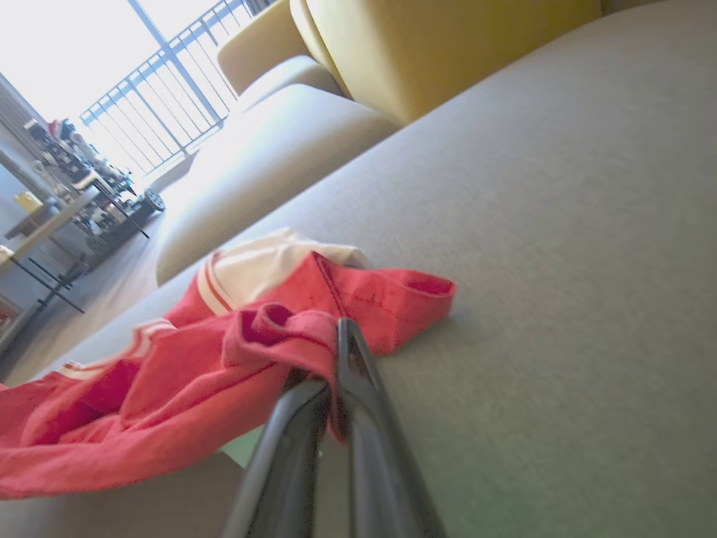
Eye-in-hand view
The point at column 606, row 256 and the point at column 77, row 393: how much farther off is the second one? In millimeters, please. My estimate is 46 mm.
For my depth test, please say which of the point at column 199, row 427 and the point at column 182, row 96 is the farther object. The point at column 182, row 96 sits farther back.
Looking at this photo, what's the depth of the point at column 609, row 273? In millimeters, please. Its depth is about 183 mm.
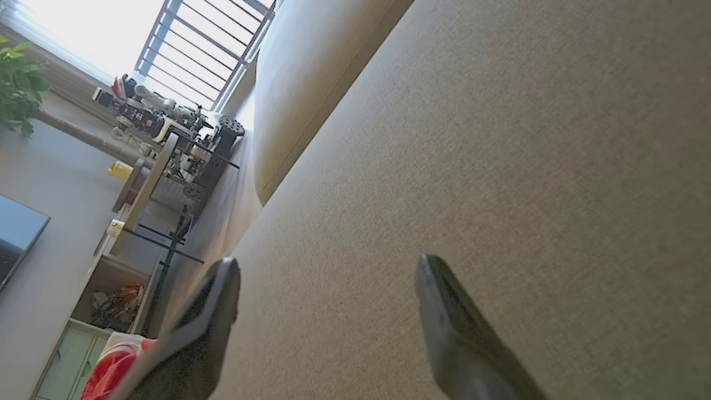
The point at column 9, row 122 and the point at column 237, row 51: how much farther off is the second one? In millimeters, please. My estimate is 911 mm.
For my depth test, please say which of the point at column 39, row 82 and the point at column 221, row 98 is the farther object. The point at column 221, row 98 sits farther back.
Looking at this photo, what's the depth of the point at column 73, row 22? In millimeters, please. Its depth is about 3688 mm.
